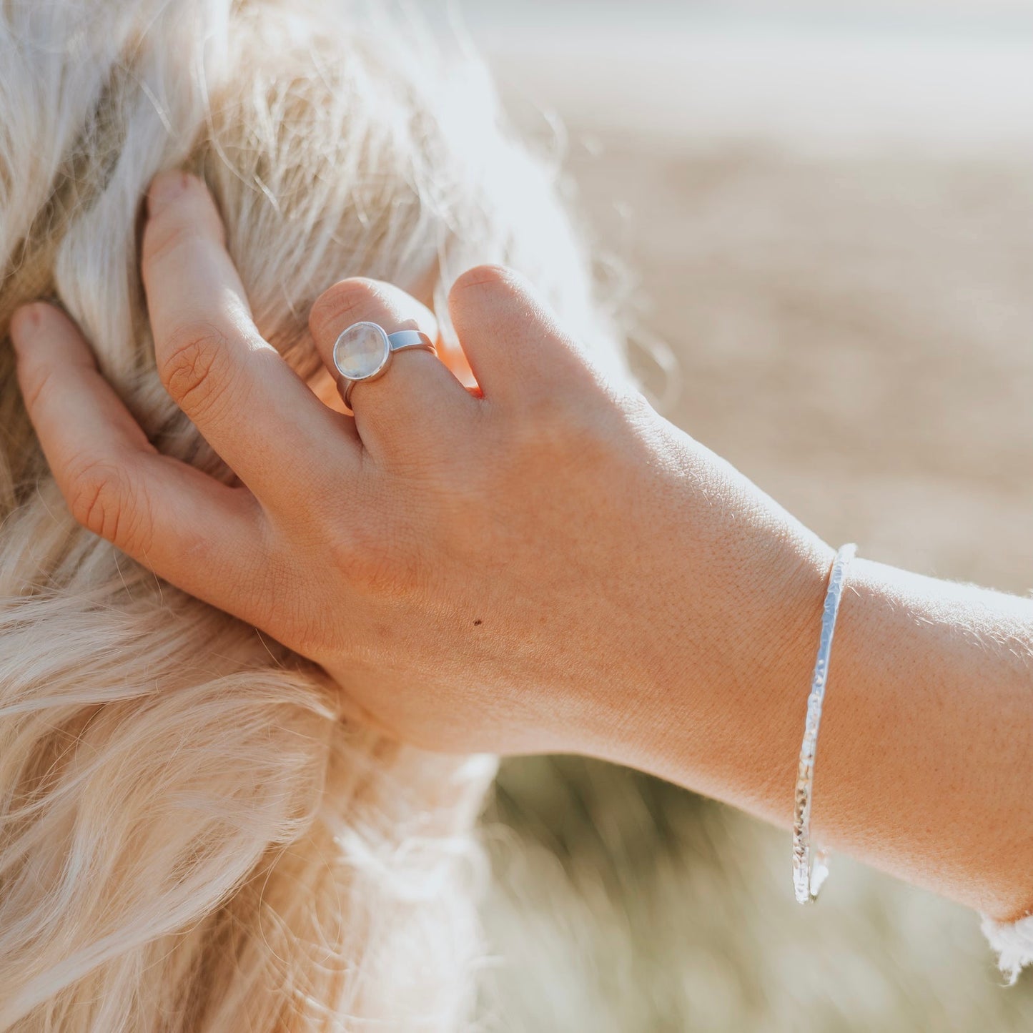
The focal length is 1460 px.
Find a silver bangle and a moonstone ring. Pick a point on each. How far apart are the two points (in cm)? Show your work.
Silver bangle: pixel (811, 743), depth ≈ 26.5 cm
Moonstone ring: pixel (371, 353), depth ≈ 26.9 cm
Difference across the image ≈ 10.8 cm
Depth difference = 26.9 − 26.5 = 0.4 cm
Total distance = √(difference across the image² + depth difference²) = √(10.8² + 0.4²) = 10.8 cm
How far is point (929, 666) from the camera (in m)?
0.265
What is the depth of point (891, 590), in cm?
27.3
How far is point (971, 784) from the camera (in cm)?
26.3
